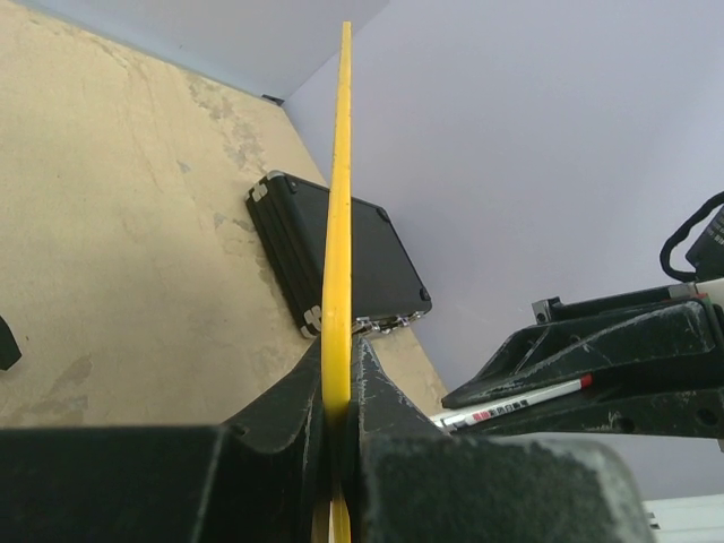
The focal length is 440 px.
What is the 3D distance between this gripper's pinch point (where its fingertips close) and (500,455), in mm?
117

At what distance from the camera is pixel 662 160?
0.631m

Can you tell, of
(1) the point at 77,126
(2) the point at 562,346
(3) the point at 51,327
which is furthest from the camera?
(1) the point at 77,126

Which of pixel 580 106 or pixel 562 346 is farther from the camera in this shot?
pixel 580 106

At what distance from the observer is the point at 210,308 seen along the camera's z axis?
0.419m

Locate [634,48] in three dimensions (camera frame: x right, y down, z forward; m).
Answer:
(0.385, -0.330, 0.634)

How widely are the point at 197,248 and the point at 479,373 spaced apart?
0.322m

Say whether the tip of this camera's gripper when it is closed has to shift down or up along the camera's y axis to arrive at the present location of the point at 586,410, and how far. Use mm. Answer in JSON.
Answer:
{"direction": "down", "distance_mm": 40}

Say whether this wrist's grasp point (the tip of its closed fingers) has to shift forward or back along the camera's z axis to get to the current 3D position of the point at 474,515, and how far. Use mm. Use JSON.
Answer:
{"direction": "back", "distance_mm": 118}

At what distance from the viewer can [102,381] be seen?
30.2 centimetres

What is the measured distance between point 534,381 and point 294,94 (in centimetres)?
80.2

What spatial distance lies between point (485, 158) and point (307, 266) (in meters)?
0.393

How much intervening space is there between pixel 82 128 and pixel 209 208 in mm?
141

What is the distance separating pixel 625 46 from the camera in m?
0.638

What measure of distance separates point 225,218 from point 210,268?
8.7 centimetres

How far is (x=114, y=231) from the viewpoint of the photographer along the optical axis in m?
0.377

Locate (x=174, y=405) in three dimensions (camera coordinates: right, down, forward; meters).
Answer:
(-0.150, 0.100, 0.337)

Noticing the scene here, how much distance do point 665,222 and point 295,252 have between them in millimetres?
534

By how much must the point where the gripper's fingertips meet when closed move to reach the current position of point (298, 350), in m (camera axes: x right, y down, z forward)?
(-0.071, 0.059, 0.343)

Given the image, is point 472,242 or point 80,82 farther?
point 472,242

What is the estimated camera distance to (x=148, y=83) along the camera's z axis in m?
0.530

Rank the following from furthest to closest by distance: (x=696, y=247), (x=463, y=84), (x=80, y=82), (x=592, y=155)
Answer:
1. (x=463, y=84)
2. (x=592, y=155)
3. (x=80, y=82)
4. (x=696, y=247)

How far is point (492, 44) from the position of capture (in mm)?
712

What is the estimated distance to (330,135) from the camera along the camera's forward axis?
2.759 feet

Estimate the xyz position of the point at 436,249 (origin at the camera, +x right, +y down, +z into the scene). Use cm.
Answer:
(11.7, -4.5, 77.7)

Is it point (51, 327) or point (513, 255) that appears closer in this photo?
point (51, 327)

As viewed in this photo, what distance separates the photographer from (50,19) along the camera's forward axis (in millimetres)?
451
